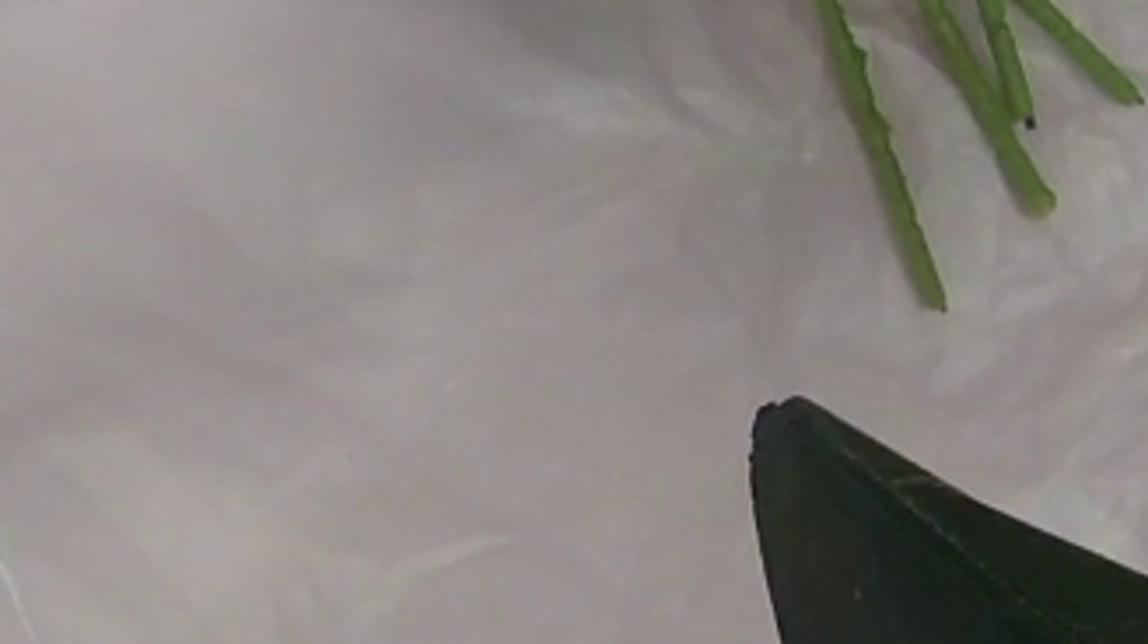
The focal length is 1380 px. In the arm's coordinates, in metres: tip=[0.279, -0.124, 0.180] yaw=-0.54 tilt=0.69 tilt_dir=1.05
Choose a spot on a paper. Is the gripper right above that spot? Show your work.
Paper: at (379, 218)
Spot straight below the gripper: (404, 204)
Offset right in the image ~ -0.006 m
Offset up in the image ~ -0.004 m
Image right, in the arm's axes = (cos(yaw), sin(yaw)) = (cos(-0.54), sin(-0.54)) = (0.858, -0.514)
Image up, in the arm's axes = (-sin(yaw), cos(yaw)) = (0.514, 0.858)
Move = offset right * image right + offset up * image up = -0.006 * (0.858, -0.514) + (-0.004) * (0.514, 0.858) = (-0.007, 0.000) m
Target = tip + move = (0.279, -0.124) + (-0.007, 0.000) = (0.272, -0.124) m
Distance to move = sqrt((-0.007)**2 + 0.000**2) = 0.007 m
Lined up (within 0.02 m)? 0.007 < 0.02, so yes
